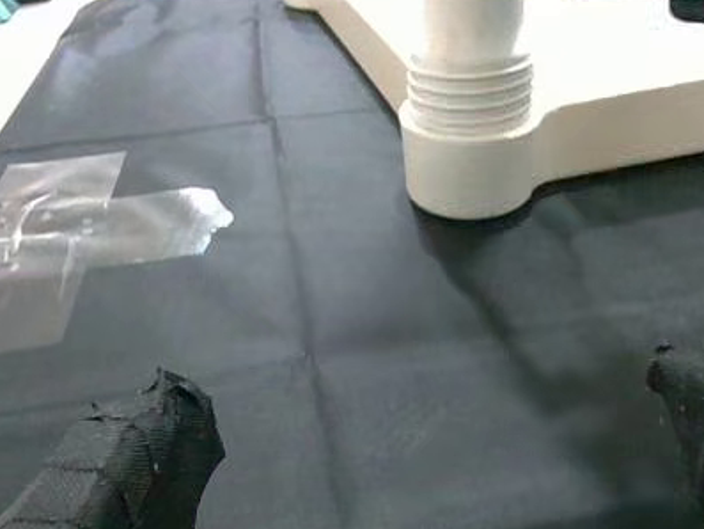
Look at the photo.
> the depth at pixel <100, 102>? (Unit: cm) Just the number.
47.1
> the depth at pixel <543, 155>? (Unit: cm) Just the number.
31.3
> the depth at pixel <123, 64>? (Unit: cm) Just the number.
52.8
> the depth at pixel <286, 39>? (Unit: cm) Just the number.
54.4
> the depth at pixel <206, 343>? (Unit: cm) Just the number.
26.1
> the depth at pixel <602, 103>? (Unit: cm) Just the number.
30.5
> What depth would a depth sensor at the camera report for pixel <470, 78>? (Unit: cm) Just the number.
28.4
